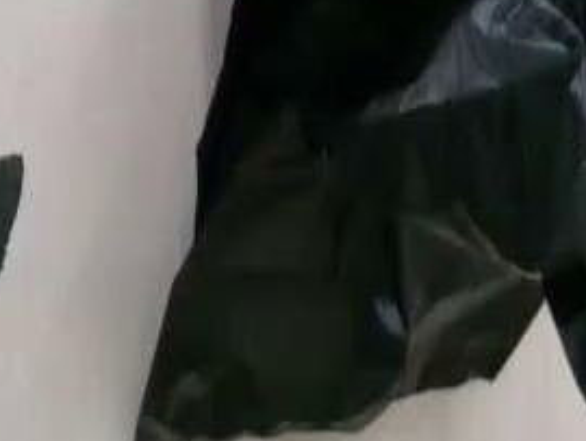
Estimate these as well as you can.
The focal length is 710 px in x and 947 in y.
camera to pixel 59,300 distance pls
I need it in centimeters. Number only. 42.8
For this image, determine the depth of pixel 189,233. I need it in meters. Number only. 0.455
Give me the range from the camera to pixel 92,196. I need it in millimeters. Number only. 418
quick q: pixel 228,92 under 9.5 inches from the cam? No.
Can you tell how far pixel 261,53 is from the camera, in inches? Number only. 15.0
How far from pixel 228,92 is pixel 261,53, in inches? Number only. 0.9
